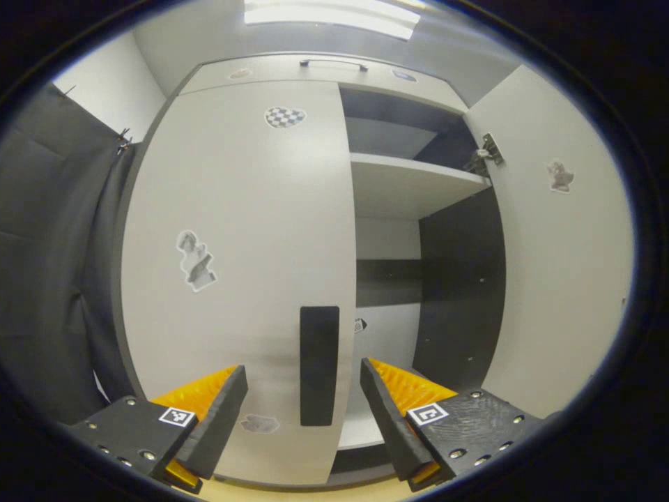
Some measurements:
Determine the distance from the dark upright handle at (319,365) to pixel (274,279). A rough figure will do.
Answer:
About 9 cm.
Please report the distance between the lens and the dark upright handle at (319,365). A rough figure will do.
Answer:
Around 15 cm.
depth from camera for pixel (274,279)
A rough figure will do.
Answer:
It's 19 cm away.
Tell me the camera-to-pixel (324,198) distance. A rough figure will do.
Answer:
Depth: 21 cm.
